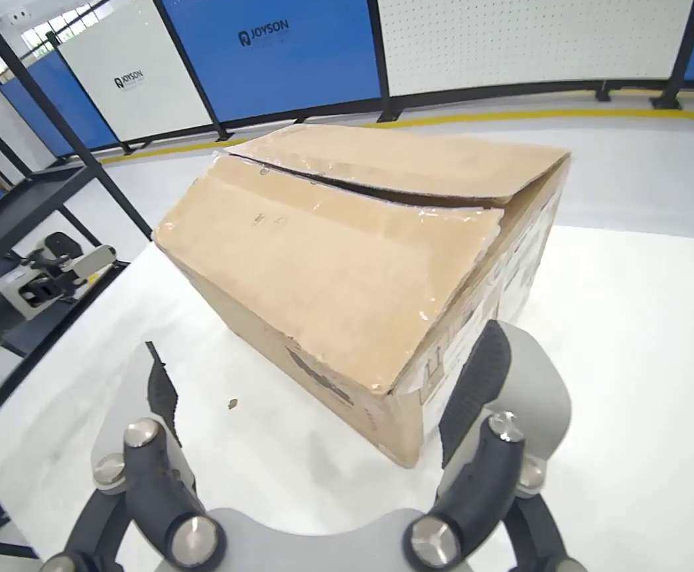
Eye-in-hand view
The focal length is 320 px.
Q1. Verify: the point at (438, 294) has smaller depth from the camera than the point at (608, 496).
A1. Yes.

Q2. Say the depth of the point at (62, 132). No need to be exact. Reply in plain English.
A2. The point at (62, 132) sits about 59 centimeters away.

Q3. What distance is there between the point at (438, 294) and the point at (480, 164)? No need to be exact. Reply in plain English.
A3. About 12 centimeters.

